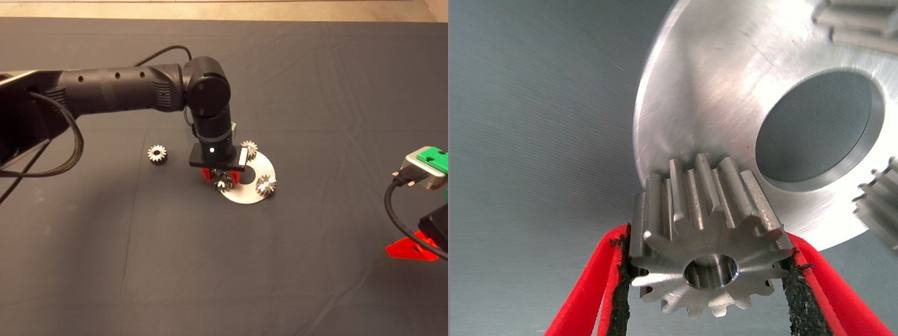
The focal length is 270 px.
Out of point (605, 313) and the plate at (716, 91), closest to the camera is point (605, 313).
The direct distance between the larger gear at (709, 242) and the plate at (716, 91) works out to 47 mm.
The camera sees the larger gear at (709, 242) at a depth of 75 mm.
As far as I can tell, point (692, 238) is 74 mm from the camera.
The scene depth at point (699, 162) is 91 mm.
The z-distance from the camera to point (730, 324) is 192 mm.
